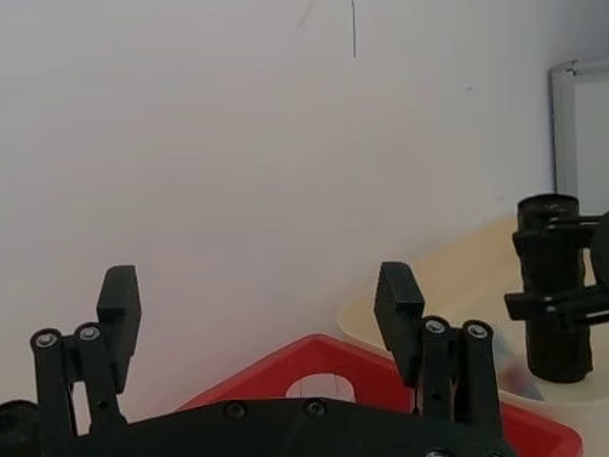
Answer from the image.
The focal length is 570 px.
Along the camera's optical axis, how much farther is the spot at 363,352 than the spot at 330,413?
about 36.1 cm

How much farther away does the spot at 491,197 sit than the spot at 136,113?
about 39.2 cm

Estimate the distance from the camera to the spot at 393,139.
about 69.3 cm

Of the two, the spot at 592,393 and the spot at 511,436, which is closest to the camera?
the spot at 511,436

